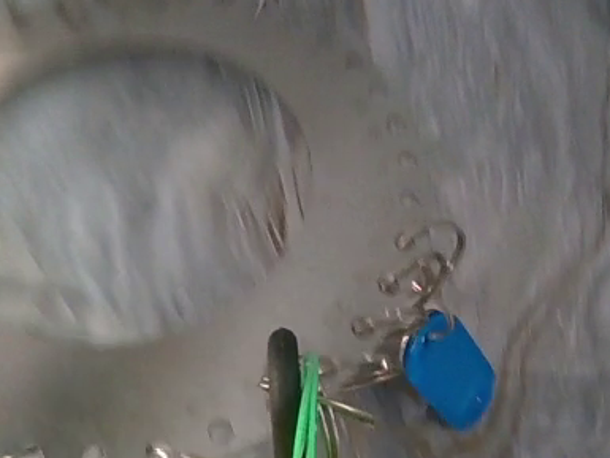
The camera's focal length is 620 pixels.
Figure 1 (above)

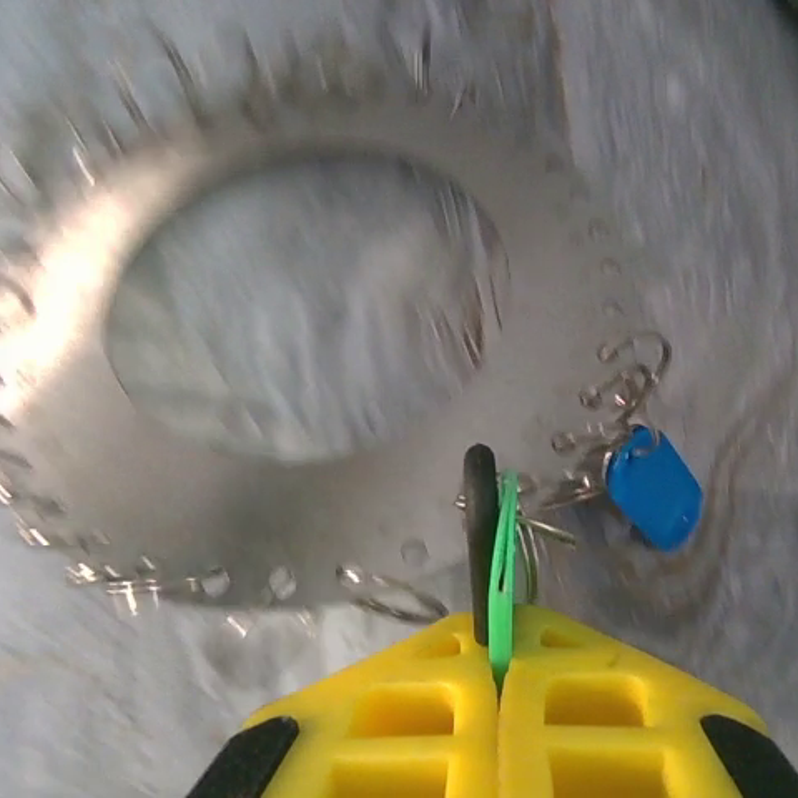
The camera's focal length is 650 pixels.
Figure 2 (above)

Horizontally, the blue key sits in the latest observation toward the right.
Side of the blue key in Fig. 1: right.
